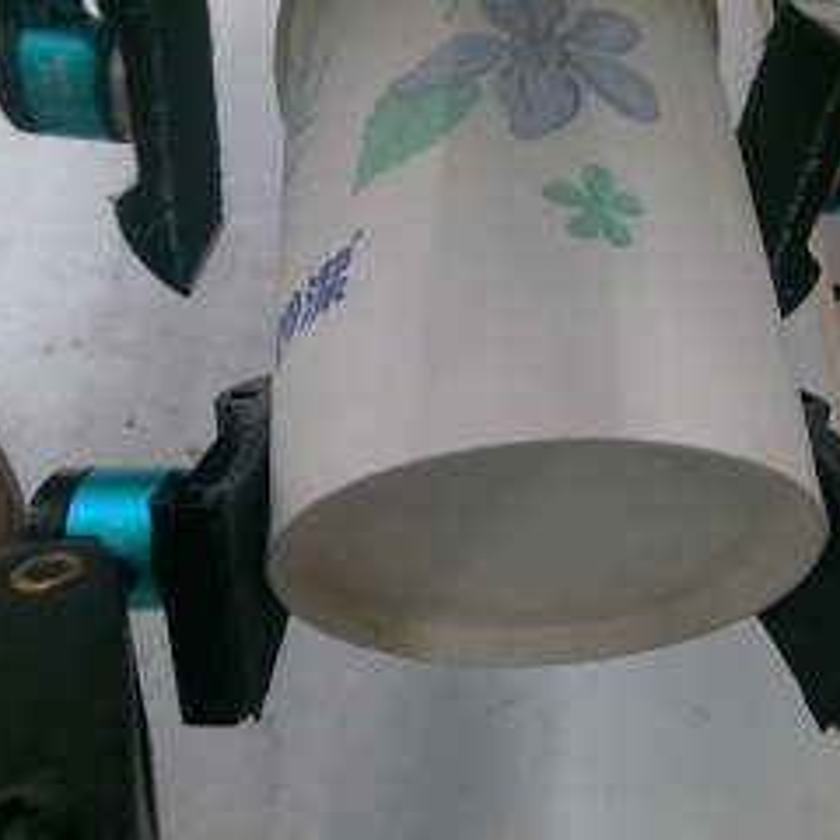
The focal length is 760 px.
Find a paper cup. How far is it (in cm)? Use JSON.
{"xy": [456, 183], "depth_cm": 5.9}
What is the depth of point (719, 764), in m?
0.17
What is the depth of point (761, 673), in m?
0.17
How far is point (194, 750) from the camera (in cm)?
16.2
